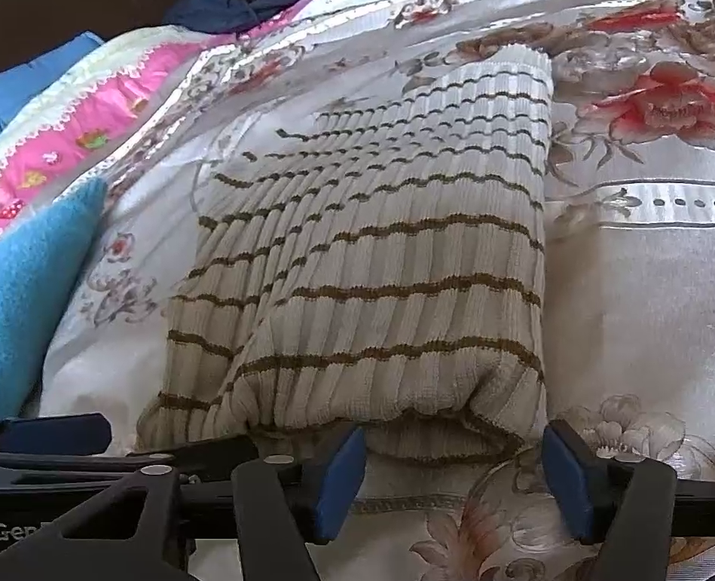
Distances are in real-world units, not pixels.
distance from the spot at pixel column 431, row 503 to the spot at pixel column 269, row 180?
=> I'd say 18.5 centimetres.
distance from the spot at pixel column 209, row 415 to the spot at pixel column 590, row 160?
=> I'd say 22.7 centimetres.
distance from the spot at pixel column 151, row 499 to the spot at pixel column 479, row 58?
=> I'd say 47.5 centimetres.
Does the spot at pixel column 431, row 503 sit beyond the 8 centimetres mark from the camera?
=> yep
